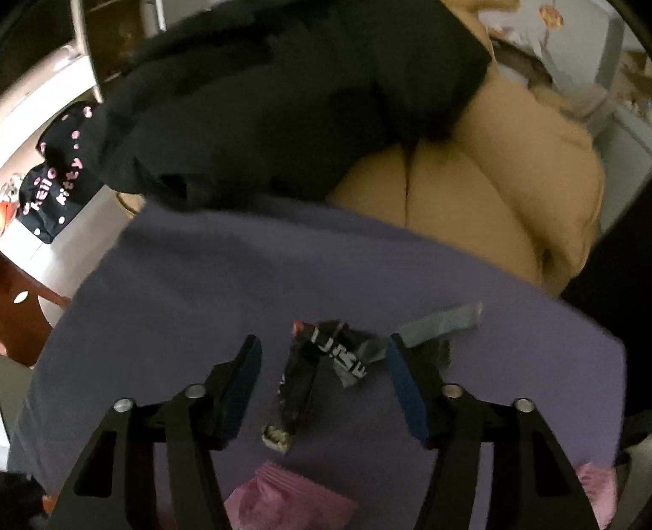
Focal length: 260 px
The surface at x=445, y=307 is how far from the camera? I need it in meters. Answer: 0.160 meters
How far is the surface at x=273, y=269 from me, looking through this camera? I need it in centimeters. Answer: 18.0 centimeters
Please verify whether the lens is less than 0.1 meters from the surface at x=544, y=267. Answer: No
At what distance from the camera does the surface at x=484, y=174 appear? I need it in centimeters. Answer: 27.9 centimeters
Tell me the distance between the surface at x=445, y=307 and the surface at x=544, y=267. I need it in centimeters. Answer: 18.2 centimeters
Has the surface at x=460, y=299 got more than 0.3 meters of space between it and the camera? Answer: No
